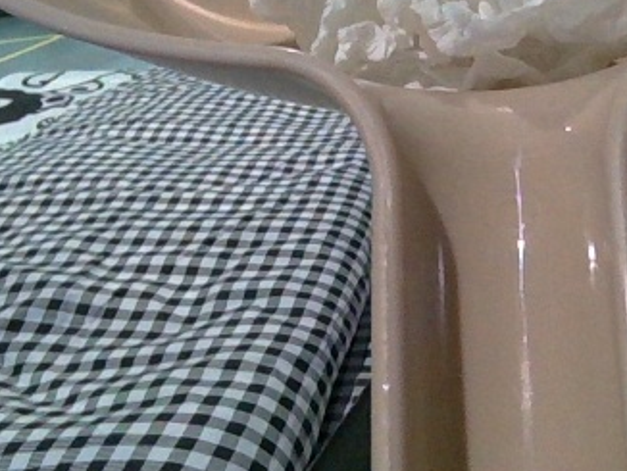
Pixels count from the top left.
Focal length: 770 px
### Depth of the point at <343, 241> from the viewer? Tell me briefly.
I'd estimate 25.8 inches.

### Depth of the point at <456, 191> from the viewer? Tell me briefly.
I'd estimate 3.6 inches.

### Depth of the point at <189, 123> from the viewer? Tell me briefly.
I'd estimate 38.8 inches.

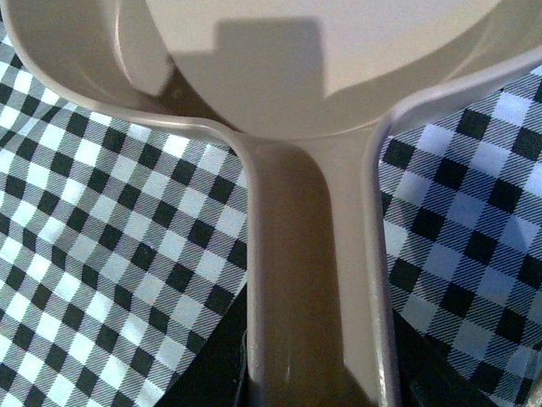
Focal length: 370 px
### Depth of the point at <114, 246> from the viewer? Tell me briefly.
I'd estimate 6.5 inches.

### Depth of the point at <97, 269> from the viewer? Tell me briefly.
I'd estimate 6.6 inches.

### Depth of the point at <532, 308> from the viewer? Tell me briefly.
I'd estimate 5.1 inches.

